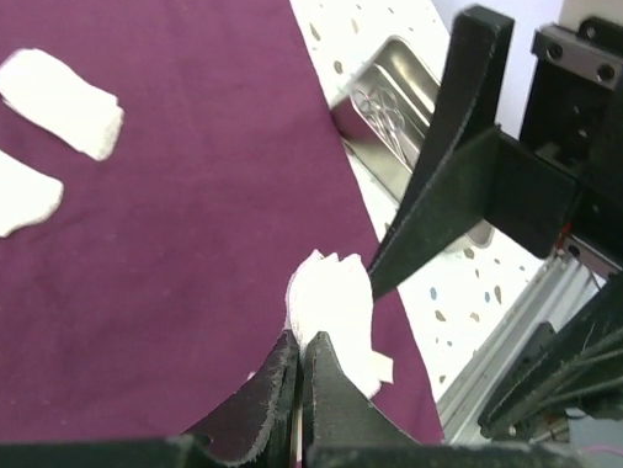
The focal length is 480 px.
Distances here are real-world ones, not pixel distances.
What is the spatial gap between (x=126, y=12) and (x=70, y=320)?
25.3cm

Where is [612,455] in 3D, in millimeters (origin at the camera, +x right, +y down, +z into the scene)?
(419, 307, 628)

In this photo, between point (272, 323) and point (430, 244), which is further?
point (272, 323)

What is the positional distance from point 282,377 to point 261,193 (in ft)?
1.083

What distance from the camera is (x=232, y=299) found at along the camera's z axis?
37.5 cm

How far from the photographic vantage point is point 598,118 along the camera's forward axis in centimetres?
17.4

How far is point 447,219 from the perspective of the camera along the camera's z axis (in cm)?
21.1

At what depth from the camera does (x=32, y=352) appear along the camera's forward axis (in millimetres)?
287

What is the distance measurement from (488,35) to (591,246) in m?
0.099

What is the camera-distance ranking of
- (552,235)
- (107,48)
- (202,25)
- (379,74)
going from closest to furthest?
(552,235) < (107,48) < (202,25) < (379,74)

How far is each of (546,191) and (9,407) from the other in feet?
0.988

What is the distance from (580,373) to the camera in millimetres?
170

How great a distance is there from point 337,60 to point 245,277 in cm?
29.4

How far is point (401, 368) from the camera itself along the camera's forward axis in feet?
1.488

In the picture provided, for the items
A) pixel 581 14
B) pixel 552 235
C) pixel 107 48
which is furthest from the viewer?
pixel 107 48

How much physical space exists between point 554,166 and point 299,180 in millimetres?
291

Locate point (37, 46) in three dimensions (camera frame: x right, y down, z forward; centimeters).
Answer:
(-19.2, -13.1, 34.9)

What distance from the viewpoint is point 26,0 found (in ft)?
1.168

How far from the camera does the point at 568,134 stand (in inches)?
7.29

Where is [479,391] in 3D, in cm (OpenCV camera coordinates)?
(18.8, 17.5, 51.8)

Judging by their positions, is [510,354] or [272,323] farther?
[510,354]

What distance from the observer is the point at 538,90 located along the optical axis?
18.6 centimetres
